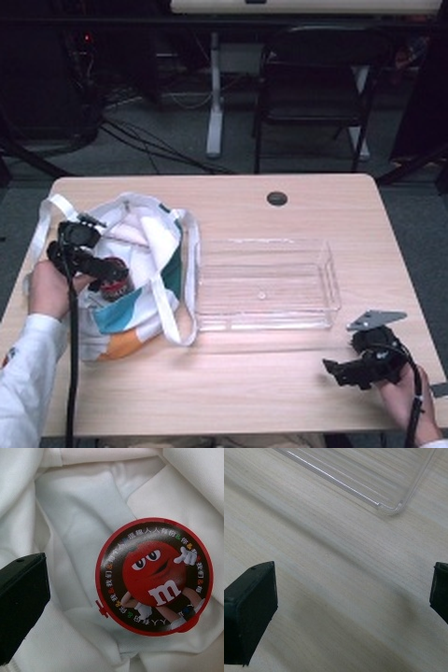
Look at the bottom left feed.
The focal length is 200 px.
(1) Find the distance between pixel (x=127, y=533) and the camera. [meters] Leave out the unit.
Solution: 0.110
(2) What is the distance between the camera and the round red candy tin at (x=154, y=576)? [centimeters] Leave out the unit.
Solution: 10.5
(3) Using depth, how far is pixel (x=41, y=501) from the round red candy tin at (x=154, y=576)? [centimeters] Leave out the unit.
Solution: 14.2
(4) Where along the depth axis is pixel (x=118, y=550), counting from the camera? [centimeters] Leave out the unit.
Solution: 10.9
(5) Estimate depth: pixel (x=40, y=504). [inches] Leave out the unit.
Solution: 7.7
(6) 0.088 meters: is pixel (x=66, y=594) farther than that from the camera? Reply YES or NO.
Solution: YES
